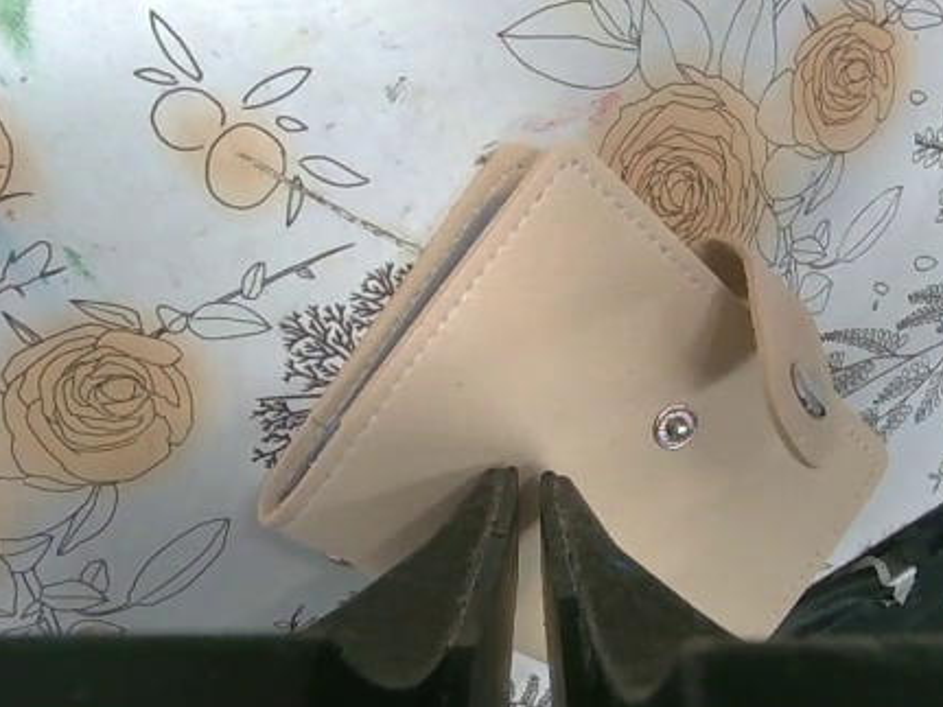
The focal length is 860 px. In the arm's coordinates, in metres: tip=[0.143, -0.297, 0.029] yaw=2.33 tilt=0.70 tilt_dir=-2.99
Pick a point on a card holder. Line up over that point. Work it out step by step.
Card holder: pixel (556, 335)
Going straight down, the gripper lands at: (522, 489)
Gap right in the picture ≈ 0.006 m
Gap up in the picture ≈ 0.028 m
Picture right, in the arm's axes = (cos(yaw), sin(yaw)) = (cos(2.33), sin(2.33)) = (-0.688, 0.725)
Picture up, in the arm's axes = (-sin(yaw), cos(yaw)) = (-0.725, -0.688)
Move = gap right × picture right + gap up × picture up = 0.006 × (-0.688, 0.725) + 0.028 × (-0.725, -0.688) = (-0.024, -0.015) m
New position = tip + move = (0.143, -0.297) + (-0.024, -0.015) = (0.119, -0.312) m
Distance to move = √((-0.024)² + (-0.015)²) = 0.028 m
Lined up before moving (within 0.02 m)? 0.028 ≥ 0.02, so no
